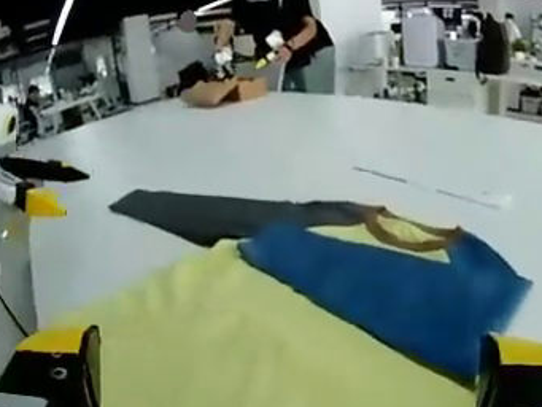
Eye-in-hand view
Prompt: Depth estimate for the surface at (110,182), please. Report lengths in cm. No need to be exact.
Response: It's roughly 72 cm from the lens.

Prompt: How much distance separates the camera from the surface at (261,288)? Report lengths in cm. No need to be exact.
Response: The camera is 35 cm from the surface at (261,288).

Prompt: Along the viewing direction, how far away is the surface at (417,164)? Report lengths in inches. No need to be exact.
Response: Roughly 24 in from the viewpoint.

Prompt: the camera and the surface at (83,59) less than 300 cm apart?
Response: No

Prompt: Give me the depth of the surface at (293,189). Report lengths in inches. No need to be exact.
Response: 22 in from the camera.

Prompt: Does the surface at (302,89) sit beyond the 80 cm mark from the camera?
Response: Yes

